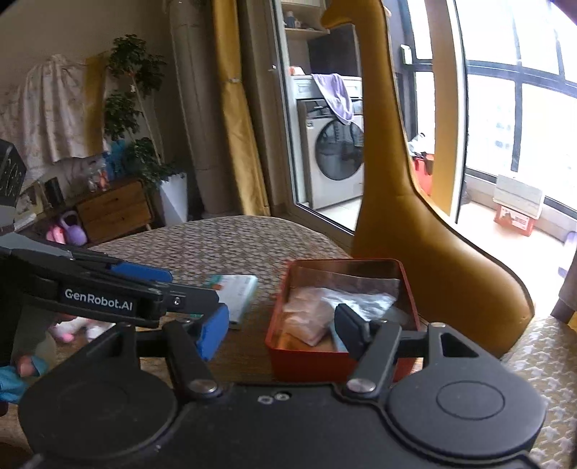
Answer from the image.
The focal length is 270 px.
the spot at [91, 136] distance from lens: 1.4 meters
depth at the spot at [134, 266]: 0.2 meters
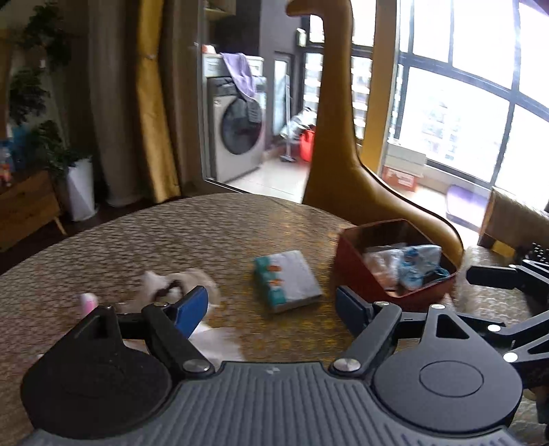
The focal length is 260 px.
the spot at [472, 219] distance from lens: 1.6 meters
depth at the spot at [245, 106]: 1.8 meters
